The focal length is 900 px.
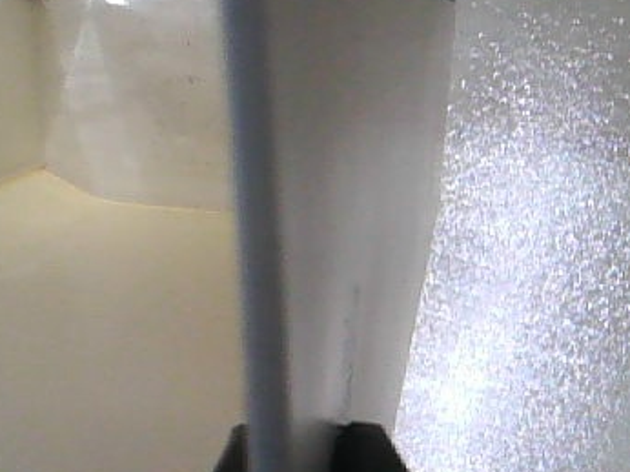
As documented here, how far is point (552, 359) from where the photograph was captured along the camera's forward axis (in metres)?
0.704

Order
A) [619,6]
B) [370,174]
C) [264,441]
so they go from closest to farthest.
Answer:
[264,441]
[370,174]
[619,6]

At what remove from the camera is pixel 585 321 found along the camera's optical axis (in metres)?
0.696

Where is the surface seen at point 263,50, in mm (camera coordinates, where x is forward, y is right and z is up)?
(64, -4, 13)

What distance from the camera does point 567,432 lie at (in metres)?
0.709

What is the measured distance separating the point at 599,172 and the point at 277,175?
2.135ft

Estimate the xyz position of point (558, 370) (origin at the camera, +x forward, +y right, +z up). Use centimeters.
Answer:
(70.4, 18.9, -10.5)

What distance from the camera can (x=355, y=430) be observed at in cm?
11.3

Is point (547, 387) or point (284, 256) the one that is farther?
point (547, 387)

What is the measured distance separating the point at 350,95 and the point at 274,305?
0.035 m

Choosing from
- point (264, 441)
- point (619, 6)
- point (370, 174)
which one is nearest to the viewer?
point (264, 441)

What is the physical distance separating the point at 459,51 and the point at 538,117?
0.077 metres

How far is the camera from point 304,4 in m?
0.075

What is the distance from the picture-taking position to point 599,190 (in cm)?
68.3

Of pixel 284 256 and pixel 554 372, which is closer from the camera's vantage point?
pixel 284 256

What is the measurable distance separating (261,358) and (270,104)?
21mm

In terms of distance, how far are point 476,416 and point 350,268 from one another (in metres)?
0.636

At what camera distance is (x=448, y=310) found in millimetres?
713

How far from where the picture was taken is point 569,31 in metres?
0.673

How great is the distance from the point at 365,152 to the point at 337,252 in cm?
1.7

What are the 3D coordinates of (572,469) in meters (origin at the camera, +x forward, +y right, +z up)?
(0.712, 0.203, -0.184)

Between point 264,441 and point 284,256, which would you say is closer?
point 284,256

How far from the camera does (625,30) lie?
0.667 meters
